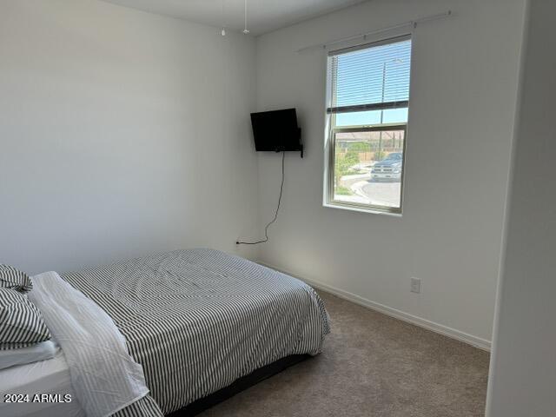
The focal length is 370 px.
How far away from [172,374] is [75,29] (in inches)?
110

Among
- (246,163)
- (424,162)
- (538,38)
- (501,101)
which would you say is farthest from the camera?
(246,163)

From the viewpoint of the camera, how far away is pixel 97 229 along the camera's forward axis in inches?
130

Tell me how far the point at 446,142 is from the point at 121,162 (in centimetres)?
274

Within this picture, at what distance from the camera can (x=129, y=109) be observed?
132 inches

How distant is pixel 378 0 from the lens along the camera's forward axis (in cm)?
298

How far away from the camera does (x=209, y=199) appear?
3996 mm

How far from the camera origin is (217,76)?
3885 mm

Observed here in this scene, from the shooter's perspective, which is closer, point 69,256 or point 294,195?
point 69,256

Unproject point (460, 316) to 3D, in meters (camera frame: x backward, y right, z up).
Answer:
(-2.78, 1.37, -0.81)

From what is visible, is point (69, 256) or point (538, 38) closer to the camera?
point (538, 38)

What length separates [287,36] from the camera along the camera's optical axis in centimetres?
377

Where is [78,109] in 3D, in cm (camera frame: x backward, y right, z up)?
(-309, -167, 82)

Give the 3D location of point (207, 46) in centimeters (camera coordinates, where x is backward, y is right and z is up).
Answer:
(-377, -72, 165)

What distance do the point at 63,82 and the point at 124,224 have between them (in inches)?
51.0

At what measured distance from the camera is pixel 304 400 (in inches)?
82.9

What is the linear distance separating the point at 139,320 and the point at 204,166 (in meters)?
2.25

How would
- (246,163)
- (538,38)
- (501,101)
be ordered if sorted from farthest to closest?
(246,163)
(501,101)
(538,38)

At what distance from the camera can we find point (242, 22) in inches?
143

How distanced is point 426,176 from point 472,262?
2.33 ft

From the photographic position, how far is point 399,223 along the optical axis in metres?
3.06

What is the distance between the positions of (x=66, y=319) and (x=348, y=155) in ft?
8.48

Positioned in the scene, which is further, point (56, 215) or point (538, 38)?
point (56, 215)
